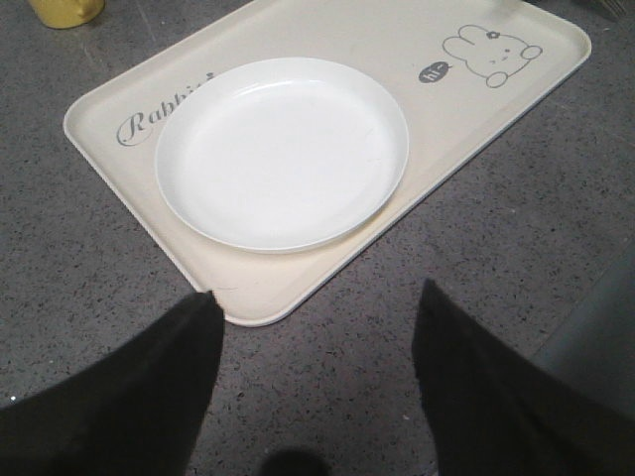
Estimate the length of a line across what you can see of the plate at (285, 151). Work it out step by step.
Actual span: about 18.1 cm
Opposite edges: (156, 155), (407, 155)
Span in the image = 407 - 156 = 251 px
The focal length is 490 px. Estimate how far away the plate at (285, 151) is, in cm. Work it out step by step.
Distance from the camera = focal length * actual span / span in the image = 490 * 18.1 / 251 = 35.3 cm
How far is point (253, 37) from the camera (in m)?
0.456
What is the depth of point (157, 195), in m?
0.357
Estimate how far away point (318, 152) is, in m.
0.367
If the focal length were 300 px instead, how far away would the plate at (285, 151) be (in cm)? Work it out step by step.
Distance from the camera = focal length * actual span / span in the image = 300 * 18.1 / 251 = 21.6 cm
